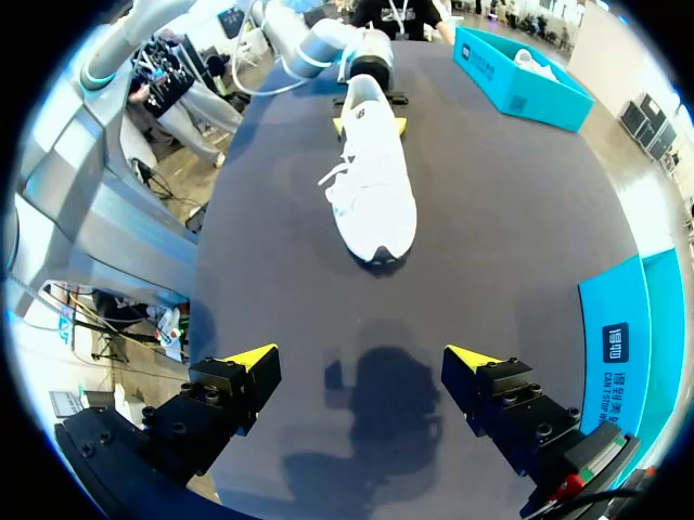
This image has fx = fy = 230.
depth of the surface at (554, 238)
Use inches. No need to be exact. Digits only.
11
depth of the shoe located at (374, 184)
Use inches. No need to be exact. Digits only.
10
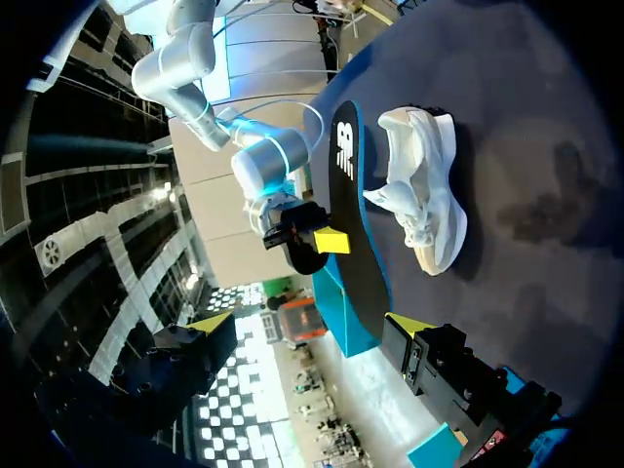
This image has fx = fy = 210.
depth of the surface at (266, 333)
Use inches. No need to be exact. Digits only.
137
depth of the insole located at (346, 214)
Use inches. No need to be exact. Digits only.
8
